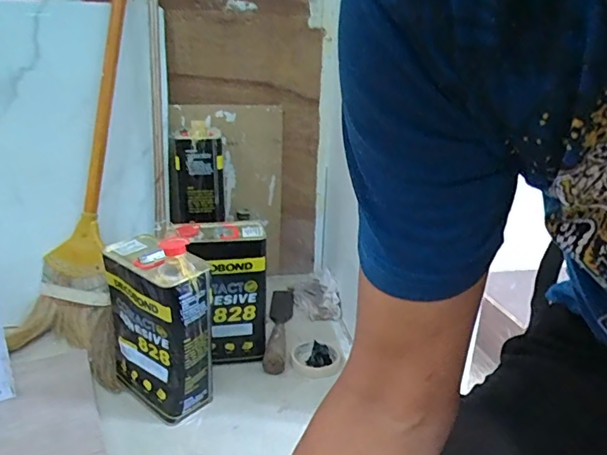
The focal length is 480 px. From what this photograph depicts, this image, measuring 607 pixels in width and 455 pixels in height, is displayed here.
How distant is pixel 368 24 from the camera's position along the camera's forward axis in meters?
0.218

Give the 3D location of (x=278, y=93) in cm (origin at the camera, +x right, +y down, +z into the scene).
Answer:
(-5.4, -29.2, 105.4)

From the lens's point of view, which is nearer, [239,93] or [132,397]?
[132,397]

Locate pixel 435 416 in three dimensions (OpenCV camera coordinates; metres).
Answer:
(0.088, 0.126, 0.322)

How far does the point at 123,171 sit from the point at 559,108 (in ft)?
2.848

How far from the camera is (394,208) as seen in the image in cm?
25.6

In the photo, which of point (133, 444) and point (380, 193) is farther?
point (133, 444)

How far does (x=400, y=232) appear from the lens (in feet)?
0.852

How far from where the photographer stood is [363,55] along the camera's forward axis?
0.226 metres

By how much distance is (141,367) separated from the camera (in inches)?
29.98

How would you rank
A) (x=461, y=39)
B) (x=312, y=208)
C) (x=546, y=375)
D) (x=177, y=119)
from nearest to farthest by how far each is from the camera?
1. (x=461, y=39)
2. (x=546, y=375)
3. (x=177, y=119)
4. (x=312, y=208)

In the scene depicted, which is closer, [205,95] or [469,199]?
[469,199]

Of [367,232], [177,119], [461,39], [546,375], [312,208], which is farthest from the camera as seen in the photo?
[312,208]

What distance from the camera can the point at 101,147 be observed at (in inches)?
36.38

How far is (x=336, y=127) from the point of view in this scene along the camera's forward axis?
1072 millimetres

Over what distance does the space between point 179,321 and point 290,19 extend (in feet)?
2.423

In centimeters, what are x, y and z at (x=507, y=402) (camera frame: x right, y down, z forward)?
(18.1, 15.5, 42.9)

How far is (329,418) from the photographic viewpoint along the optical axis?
0.328 metres

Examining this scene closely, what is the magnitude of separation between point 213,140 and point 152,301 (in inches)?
13.27

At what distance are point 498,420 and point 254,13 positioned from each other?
2.763 feet

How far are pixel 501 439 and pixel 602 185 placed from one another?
0.283 meters

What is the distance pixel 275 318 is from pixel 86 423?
419 mm

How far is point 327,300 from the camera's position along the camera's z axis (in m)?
1.051
